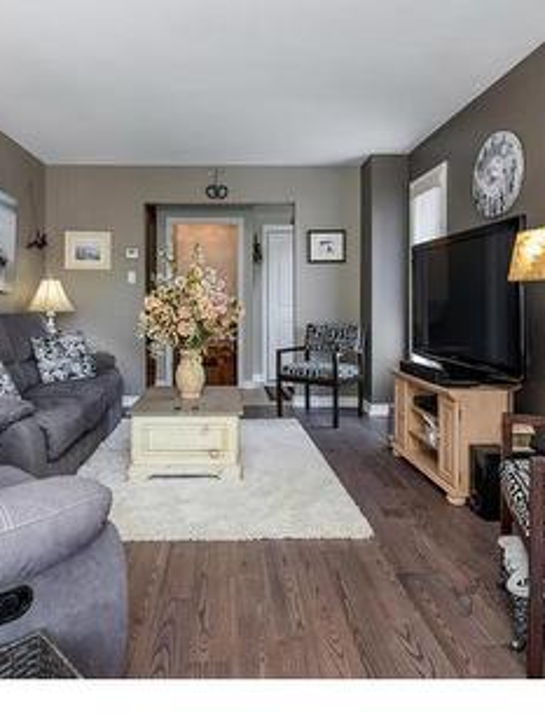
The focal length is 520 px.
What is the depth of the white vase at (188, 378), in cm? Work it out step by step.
Opposite edges: (191, 349), (190, 400)
Physical size: about 31.0 cm
Size in the image = sqrt((191 - 190)^2 + (400 - 349)^2) = 51 px
Depth = focal length * physical size / size in the image = 520 * 31.0 / 51 = 316.1 cm
